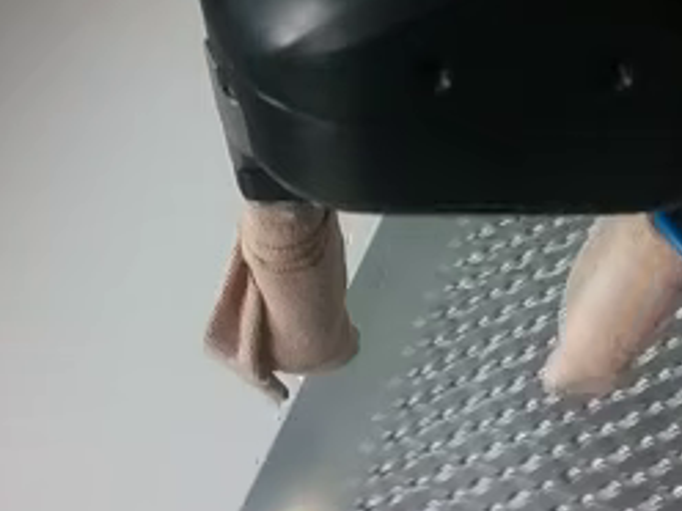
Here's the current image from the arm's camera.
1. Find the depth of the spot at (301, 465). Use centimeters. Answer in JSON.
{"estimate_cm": 43.7}
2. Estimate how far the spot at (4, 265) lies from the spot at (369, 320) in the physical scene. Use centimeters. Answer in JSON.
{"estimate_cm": 24.2}
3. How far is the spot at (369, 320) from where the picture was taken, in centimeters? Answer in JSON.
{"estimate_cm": 47.8}
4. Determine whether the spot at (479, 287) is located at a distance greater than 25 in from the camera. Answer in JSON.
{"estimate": false}
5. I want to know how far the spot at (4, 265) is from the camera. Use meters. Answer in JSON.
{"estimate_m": 0.551}
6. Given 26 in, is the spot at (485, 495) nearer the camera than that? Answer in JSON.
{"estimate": true}
